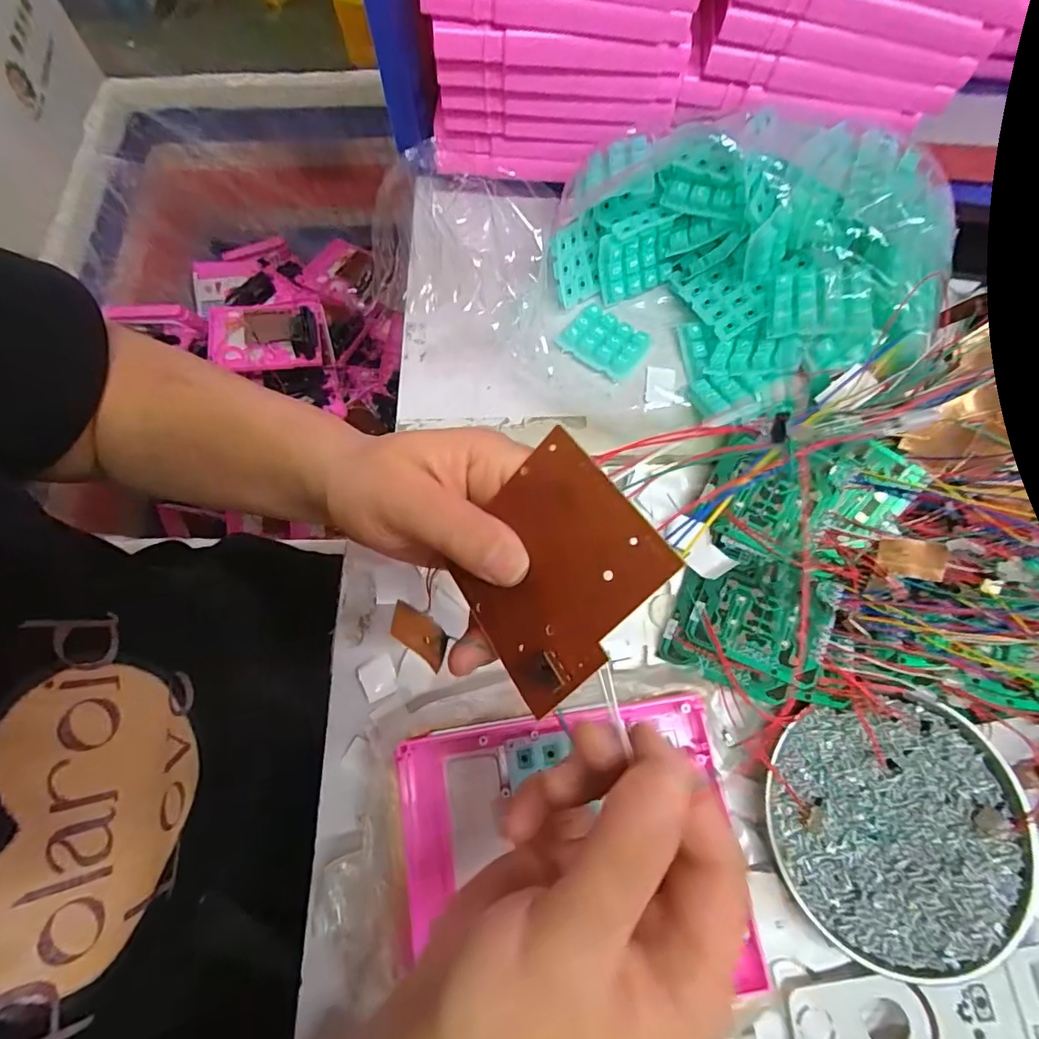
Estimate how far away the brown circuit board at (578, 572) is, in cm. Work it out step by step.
Edge pixels: (486, 641), (634, 507)
True size ~ 6.9 cm
Apparent size = sqrt((634 - 486)**2 + (641 - 507)**2) = 200 px
Focal length ~ 520 px
Depth = focal length * true size / apparent size = 520 * 6.9 / 200 = 17.9 cm
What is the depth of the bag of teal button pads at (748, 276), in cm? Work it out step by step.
Edge pixels: (547, 261), (952, 261)
True size ~ 26.5 cm
Apparent size = 952 - 547 = 405 px
Depth = focal length * true size / apparent size = 520 * 26.5 / 405 = 34.0 cm
